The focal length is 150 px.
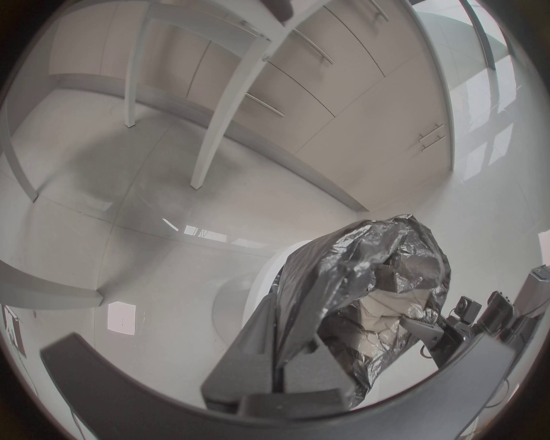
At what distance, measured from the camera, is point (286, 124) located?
1.526 ft

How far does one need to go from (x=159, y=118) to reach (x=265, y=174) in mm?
477

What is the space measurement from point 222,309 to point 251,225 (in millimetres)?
252

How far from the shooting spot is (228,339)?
280 millimetres

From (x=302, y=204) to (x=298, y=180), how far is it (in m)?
0.151

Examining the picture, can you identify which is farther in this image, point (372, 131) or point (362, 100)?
point (372, 131)

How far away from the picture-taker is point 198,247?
33.3cm

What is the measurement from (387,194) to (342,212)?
0.328 metres

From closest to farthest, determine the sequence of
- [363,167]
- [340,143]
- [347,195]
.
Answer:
1. [340,143]
2. [363,167]
3. [347,195]

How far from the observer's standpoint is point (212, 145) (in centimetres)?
27.2

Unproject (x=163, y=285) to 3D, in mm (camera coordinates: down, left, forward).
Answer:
(137, 235, 252)

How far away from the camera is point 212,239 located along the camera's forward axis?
36.6 centimetres

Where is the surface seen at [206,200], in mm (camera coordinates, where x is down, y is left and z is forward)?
(-59, 194, 399)

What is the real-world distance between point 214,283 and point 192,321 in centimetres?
10.0

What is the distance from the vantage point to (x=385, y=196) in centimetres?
83.0

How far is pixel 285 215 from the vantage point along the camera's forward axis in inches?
22.61

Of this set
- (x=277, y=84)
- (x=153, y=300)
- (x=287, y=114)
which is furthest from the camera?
(x=287, y=114)

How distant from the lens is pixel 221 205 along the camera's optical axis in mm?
421

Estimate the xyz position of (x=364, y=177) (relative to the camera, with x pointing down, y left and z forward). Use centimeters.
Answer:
(-22.6, -47.1, 68.9)

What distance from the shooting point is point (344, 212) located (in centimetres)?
95.9

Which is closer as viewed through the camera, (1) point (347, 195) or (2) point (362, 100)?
(2) point (362, 100)

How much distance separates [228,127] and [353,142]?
0.507 meters

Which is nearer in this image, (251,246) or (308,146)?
(251,246)
